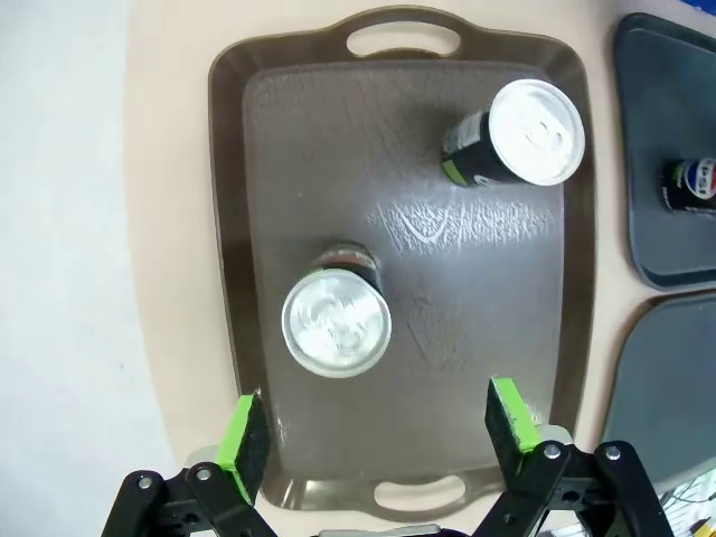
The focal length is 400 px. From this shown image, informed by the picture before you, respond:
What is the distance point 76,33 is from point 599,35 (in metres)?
0.468

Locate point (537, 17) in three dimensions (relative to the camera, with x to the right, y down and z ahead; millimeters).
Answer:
(142, -225, 260)

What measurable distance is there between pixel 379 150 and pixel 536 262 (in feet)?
0.497

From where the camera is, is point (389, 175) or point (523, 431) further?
point (389, 175)

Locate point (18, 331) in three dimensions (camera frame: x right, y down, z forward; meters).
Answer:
(-0.360, 0.044, 0.306)

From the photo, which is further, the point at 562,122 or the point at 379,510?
the point at 379,510

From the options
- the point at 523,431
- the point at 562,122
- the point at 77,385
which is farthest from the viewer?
the point at 77,385

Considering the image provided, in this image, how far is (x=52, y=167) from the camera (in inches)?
10.73

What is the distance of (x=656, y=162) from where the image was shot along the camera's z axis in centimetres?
28.9

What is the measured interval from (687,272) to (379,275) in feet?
1.024

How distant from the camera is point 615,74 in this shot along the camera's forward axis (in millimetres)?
271

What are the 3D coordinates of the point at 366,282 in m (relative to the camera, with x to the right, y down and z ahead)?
(0.000, -0.003, 0.185)

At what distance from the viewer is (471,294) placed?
0.309 metres

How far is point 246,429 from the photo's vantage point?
0.112 metres

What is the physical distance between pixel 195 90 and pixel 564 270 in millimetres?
329

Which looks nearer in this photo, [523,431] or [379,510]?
[523,431]

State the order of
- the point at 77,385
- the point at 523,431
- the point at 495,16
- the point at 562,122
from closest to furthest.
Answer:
the point at 523,431 → the point at 562,122 → the point at 495,16 → the point at 77,385

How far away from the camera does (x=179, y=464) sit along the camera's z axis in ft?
1.132

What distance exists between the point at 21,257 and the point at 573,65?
51.6 centimetres

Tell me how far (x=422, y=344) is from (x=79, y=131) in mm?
345

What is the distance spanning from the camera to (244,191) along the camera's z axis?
0.284 meters

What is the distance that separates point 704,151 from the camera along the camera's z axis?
0.287m

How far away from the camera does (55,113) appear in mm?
261
